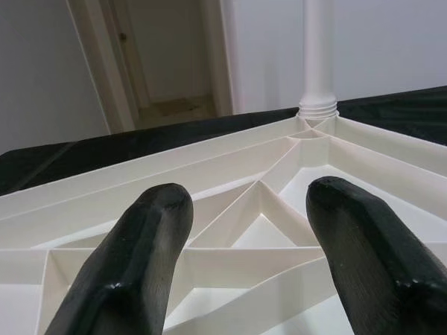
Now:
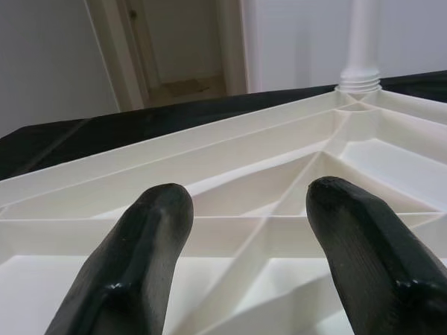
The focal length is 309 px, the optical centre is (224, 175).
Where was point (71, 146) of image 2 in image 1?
[55, 170]
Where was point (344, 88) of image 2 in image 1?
[303, 115]
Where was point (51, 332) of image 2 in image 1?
on the gripper
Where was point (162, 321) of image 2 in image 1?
on the gripper
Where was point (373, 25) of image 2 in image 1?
[326, 58]
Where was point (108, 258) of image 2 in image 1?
on the gripper
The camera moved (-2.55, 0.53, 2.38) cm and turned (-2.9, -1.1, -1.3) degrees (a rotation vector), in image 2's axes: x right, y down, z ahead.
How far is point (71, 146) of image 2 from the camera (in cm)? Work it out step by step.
Match in image 1: (55, 170)
Lens distortion: small
With the camera's turn undone = (55, 170) rotated by (2.9, 1.1, 1.3) degrees = (63, 151)
Disparity in x = 63 - 71 = -8 px, too small to triangulate
Estimated depth ≈ 43.1 cm
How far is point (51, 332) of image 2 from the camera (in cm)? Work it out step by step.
Match in image 1: it moves with the camera, so can't triangulate
Estimated depth ≈ 5.8 cm
